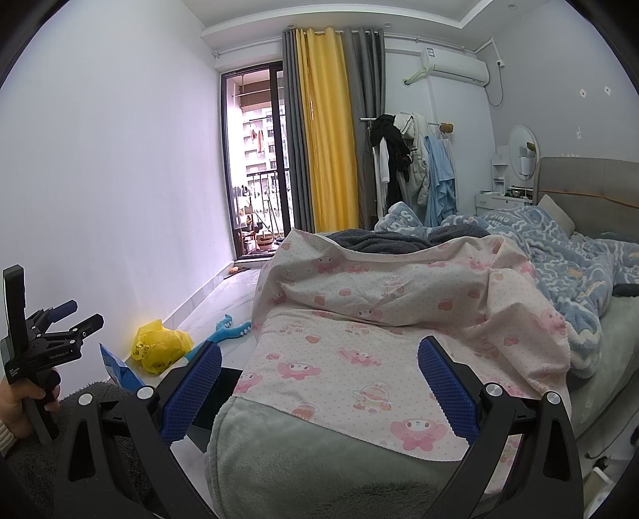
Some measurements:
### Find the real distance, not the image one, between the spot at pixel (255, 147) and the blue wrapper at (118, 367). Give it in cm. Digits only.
318.3

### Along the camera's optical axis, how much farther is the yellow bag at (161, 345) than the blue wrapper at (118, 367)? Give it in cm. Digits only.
41.4

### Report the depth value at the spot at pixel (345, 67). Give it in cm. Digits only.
176.7

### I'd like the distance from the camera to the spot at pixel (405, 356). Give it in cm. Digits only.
38.1

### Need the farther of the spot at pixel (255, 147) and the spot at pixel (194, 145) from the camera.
spot at pixel (255, 147)

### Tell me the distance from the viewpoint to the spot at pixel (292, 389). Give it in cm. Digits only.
32.4

